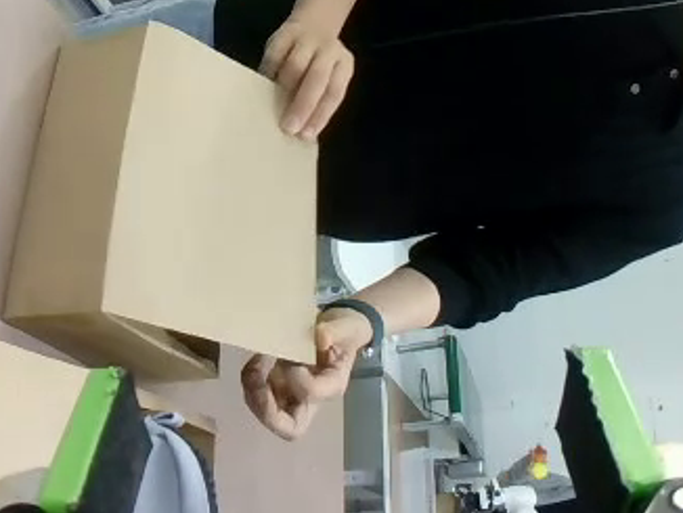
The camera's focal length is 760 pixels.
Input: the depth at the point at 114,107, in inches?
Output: Approximately 20.7 in.
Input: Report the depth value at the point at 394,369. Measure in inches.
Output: Approximately 90.9 in.
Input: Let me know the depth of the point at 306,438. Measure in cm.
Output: Approximately 110.5 cm.
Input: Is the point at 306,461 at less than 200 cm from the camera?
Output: Yes.
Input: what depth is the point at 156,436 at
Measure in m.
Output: Approximately 0.478 m.
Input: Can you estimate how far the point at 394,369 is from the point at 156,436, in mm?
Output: Approximately 1867 mm.
